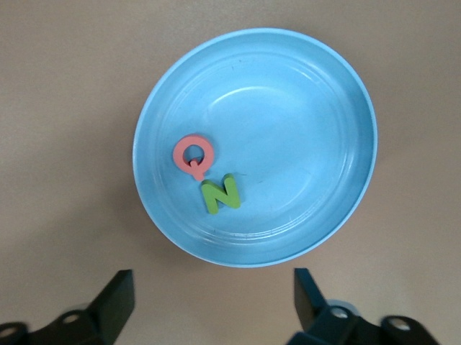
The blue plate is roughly 19 centimeters across.
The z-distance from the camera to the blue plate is 23 centimeters.
